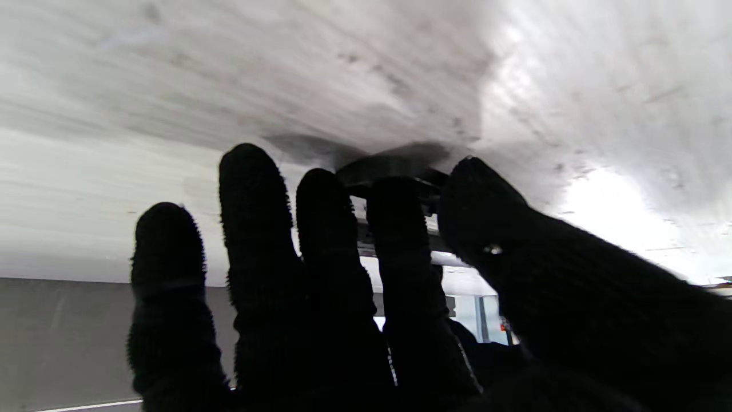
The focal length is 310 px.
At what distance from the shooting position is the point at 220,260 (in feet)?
0.878

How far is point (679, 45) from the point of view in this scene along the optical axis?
60 millimetres

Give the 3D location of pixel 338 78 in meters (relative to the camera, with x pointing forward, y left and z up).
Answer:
(0.067, 0.005, 0.028)

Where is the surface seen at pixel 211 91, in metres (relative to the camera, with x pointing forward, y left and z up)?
(0.070, 0.034, 0.026)

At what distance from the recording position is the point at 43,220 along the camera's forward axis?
6.01 inches

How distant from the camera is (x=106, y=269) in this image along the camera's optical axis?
29.9 centimetres

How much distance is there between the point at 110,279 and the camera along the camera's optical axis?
0.373 meters

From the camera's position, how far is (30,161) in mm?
97

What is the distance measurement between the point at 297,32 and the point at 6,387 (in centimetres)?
51.4

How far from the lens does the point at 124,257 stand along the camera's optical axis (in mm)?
246

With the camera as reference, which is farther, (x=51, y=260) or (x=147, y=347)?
(x=51, y=260)

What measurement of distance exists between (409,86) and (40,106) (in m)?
0.087

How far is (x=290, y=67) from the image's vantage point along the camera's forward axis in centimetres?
6.4

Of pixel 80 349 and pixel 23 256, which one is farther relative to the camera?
pixel 80 349

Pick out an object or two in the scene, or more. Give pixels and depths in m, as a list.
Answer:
- table [172, 75]: 0.065 m
- remote control [389, 169]: 0.100 m

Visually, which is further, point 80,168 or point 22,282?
point 22,282

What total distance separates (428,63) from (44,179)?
136mm

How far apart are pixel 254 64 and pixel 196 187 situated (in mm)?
74
